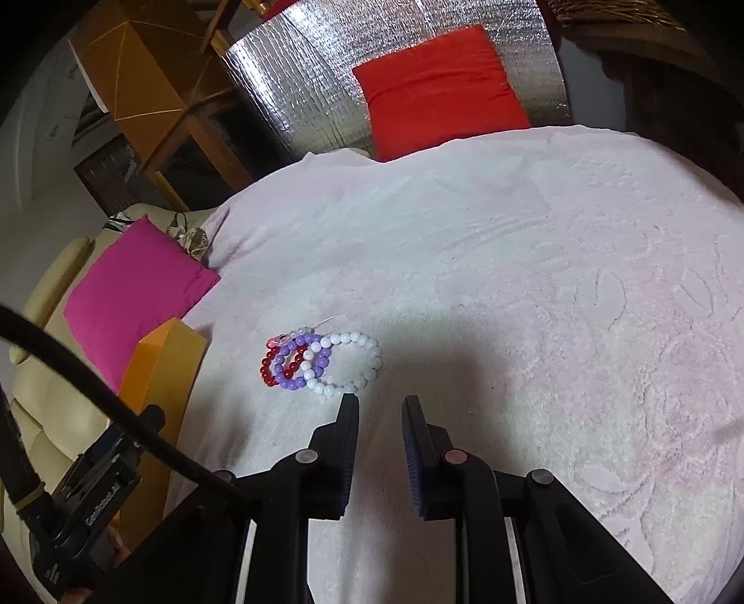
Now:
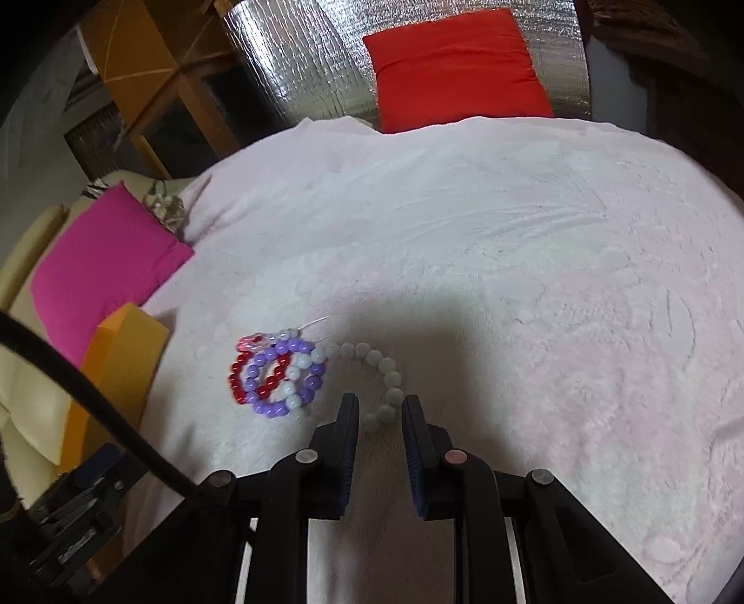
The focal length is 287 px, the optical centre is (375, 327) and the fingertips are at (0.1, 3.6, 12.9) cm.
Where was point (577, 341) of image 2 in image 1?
[506, 315]
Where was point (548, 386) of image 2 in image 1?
[480, 347]
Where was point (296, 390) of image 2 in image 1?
[311, 366]
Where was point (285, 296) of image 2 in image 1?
[302, 306]
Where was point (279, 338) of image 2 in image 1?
[298, 333]
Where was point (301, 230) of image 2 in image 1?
[311, 254]
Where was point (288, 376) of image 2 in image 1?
[305, 358]
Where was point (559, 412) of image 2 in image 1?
[488, 365]
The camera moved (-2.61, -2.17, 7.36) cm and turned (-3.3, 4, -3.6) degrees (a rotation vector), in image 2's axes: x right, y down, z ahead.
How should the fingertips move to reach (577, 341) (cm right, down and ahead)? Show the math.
Same point in image 1: (506, 315)
Lens distortion: too large to triangulate
Estimated depth ~ 12.6 cm
Right of the camera ~ 10.9 cm
Down from the camera ~ 0.7 cm
From the fingertips = (right, down, depth) - fingertips = (10.9, 0.7, 12.6) - (0.1, 3.6, 12.9) = (10.8, -2.9, -0.3) cm
If I closed now, would that point be between the fingertips? no
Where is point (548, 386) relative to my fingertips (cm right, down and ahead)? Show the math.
Same point in image 1: (480, 347)
Lens distortion: too large to triangulate
Estimated depth ~ 12.0 cm
Right of the camera ~ 8.5 cm
Down from the camera ~ 2.9 cm
From the fingertips = (right, down, depth) - fingertips = (8.5, 2.9, 12.0) - (0.1, 3.6, 12.9) = (8.4, -0.7, -0.9) cm
If I closed now, would that point be between the fingertips? no
